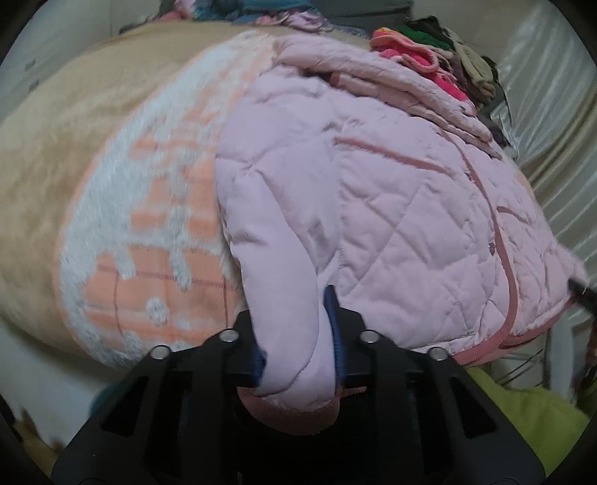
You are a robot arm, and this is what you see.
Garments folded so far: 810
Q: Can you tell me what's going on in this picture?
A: A black gripper is at the sleeve of a pink quilted jacket spread on a bed-like surface, with piles of colourful fabric behind it.
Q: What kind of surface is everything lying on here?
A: Things are lying on a soft, bed-like surface with a beige cover and an orange and white patterned area.
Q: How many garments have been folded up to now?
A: So far, 810 garments have been folded.
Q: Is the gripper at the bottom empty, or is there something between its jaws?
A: Something between its jaws
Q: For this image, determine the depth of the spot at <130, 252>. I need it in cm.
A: approx. 12.7 cm
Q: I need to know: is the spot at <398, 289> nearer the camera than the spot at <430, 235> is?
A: yes
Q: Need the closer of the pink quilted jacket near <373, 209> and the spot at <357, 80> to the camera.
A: the pink quilted jacket near <373, 209>
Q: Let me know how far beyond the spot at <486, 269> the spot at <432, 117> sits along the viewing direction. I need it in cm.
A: approx. 12.6 cm
